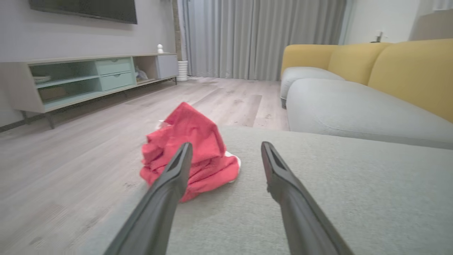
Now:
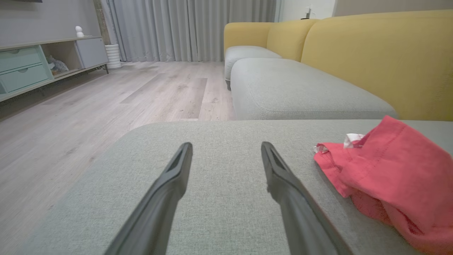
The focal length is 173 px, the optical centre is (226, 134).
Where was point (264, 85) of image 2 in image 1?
[327, 104]
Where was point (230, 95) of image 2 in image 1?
[284, 112]
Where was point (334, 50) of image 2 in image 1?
[410, 76]
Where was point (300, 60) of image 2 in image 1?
[367, 83]
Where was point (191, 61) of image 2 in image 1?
[247, 79]
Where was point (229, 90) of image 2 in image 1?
[284, 108]
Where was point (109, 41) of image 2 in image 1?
[181, 58]
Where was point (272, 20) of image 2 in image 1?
[336, 42]
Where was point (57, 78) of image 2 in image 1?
[139, 84]
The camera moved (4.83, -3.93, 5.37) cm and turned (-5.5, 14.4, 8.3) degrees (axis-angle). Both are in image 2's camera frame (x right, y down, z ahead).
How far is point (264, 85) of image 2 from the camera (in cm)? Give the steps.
Same point in image 1: (327, 104)
Lens distortion: small
Corrected for the turn = (327, 104) rotated by (5.5, -14.4, -8.3) degrees = (271, 80)
Disparity in x = 271 - 264 = 7 px, too small to triangulate
Depth by eye ≈ 75.6 cm
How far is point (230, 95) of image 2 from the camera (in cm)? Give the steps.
Same point in image 1: (284, 112)
Lens distortion: small
Corrected for the turn = (284, 112) rotated by (5.5, -14.4, -8.3) degrees = (234, 91)
Disparity in x = 234 - 230 = 4 px, too small to triangulate
Depth by eye ≈ 170.7 cm
